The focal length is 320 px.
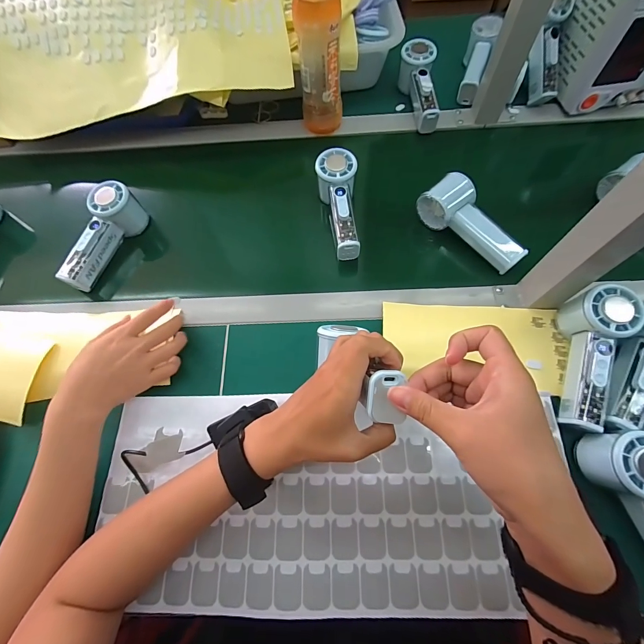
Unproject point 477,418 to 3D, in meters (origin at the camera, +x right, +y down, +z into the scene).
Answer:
(0.094, 0.059, 0.196)

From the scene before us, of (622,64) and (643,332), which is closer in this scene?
(643,332)

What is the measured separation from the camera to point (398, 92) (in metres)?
0.57

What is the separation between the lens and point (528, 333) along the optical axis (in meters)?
0.39

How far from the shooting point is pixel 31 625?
0.771ft

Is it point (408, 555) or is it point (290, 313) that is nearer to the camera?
point (408, 555)

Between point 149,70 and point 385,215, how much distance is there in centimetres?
81.2

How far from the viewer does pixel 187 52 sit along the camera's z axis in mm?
482

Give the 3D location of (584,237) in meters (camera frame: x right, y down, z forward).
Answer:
(0.250, -0.081, 0.309)

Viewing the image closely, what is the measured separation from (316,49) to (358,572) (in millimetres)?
616

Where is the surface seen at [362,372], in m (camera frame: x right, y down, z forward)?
(0.031, 0.038, 0.244)

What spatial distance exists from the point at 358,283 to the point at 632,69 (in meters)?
0.94

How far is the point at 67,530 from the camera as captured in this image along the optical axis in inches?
12.27

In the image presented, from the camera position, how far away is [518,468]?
7.02 inches

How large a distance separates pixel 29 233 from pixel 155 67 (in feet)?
1.18

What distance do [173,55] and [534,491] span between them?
2.211 feet

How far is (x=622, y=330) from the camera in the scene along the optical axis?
334 millimetres

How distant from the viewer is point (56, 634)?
0.23 m

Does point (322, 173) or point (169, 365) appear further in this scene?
point (322, 173)

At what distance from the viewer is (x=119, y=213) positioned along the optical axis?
1.527ft

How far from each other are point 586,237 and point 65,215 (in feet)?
2.72

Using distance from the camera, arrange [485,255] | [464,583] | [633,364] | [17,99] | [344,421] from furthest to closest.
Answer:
[17,99], [485,255], [633,364], [464,583], [344,421]

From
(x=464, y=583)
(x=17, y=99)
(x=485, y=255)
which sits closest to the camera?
(x=464, y=583)
